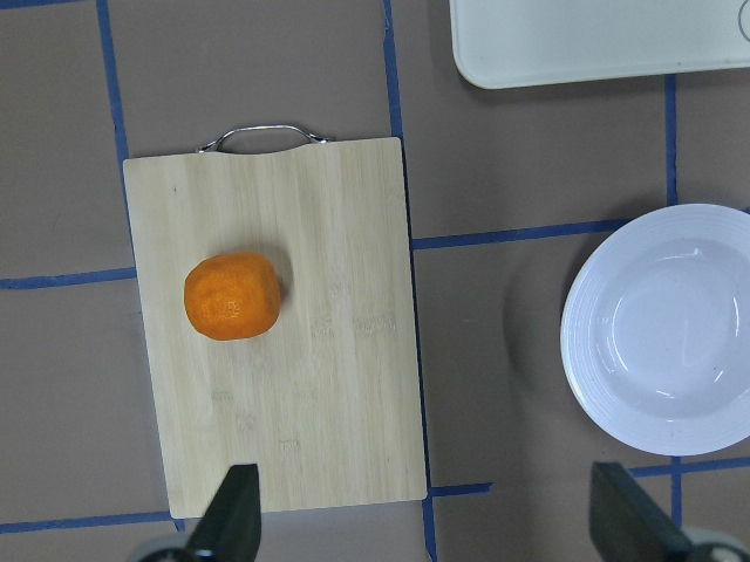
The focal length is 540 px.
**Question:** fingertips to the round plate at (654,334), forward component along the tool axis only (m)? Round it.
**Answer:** 0.34

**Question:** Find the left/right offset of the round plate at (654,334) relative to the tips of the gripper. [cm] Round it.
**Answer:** right by 24

